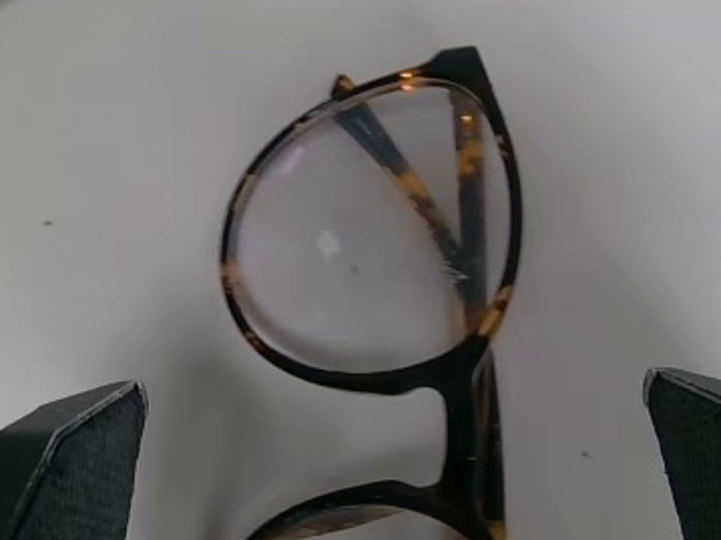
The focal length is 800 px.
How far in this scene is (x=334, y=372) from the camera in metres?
0.134

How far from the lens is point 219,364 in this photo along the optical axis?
133 mm

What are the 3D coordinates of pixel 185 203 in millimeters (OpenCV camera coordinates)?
(-32, -12, 143)

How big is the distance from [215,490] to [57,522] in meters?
0.058

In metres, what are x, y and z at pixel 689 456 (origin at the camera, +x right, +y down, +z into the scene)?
(0.038, 0.022, 0.093)

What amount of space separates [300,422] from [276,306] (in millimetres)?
20

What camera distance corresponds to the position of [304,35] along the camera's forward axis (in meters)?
0.159

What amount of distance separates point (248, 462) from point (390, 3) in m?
0.097

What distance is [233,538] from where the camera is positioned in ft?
0.407

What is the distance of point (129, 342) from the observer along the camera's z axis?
0.431 ft

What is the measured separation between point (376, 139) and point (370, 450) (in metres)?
0.058

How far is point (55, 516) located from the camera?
69mm

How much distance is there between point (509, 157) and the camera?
154 millimetres

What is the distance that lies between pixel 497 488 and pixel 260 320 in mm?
49

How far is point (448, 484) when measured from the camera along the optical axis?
131mm

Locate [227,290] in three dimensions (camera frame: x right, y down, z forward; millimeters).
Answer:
(-23, 4, 136)

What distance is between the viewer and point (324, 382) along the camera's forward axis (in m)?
0.134
